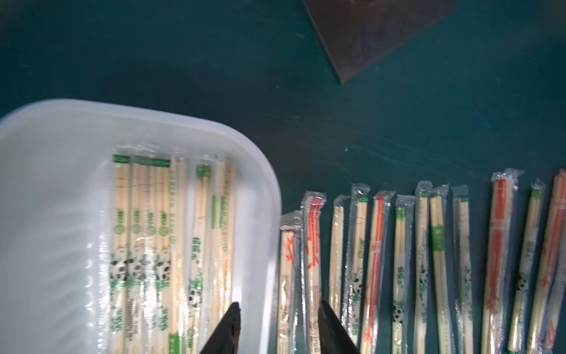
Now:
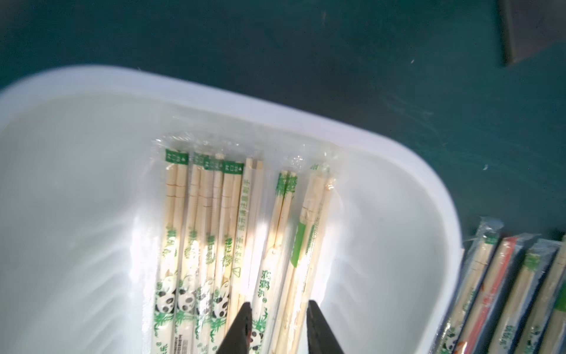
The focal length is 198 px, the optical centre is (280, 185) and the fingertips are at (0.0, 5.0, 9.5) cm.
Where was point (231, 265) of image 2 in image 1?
[168, 235]
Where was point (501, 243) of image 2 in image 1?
[373, 201]
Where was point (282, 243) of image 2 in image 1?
[206, 215]
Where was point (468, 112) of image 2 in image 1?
[323, 114]
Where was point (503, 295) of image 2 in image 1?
[389, 242]
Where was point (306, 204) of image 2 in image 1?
[217, 183]
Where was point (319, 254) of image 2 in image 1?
[234, 220]
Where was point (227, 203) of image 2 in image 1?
[160, 188]
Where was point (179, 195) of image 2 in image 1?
[125, 185]
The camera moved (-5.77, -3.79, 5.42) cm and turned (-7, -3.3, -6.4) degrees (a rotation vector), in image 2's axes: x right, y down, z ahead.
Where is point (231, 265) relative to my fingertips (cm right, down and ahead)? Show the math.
Same point in image 1: (168, 235)
Lens distortion: small
Corrected for the turn = (168, 235) rotated by (7, 3.3, 6.4) degrees = (181, 197)
Disparity in y = 197 - 265 = -68 px
Pixels from centre = 197 - 185 = 12 px
Depth = (focal length · move down - pixels from centre · move ahead) / disparity = (198 · (-3.79) - 12 · 5.42) / (-68) = (-750.42 - 65.04) / (-68) = -815.46 / (-68) = 12.0 cm
Right of the camera ≈ -2.9 cm
Down from the camera ≈ 4.5 cm
From the fingertips = (right, down, depth) - fingertips = (-2.9, 4.5, 12.0) - (0.0, 5.0, 9.5) = (-2.9, -0.5, 2.5) cm
Would closing now pinch that exact spot? no
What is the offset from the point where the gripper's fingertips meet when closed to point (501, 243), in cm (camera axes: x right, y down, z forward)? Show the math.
Same point in image 1: (373, 201)
Lens distortion: small
Corrected for the turn = (373, 201) rotated by (7, 3.3, 6.4) degrees = (386, 188)
Disparity in x = 386 - 501 = -115 px
Pixels from centre = 386 - 280 = 106 px
Depth = (focal length · move right - pixels from centre · move ahead) / disparity = (198 · (-5.77) - 106 · 5.42) / (-115) = (-1142.46 - 574.52) / (-115) = -1716.98 / (-115) = 14.9 cm
Right of the camera ≈ 16.8 cm
Down from the camera ≈ 4.1 cm
From the fingertips = (right, down, depth) - fingertips = (16.8, 4.1, 14.9) - (0.0, 5.0, 9.5) = (16.8, -0.9, 5.4) cm
Would closing now pinch that exact spot? no
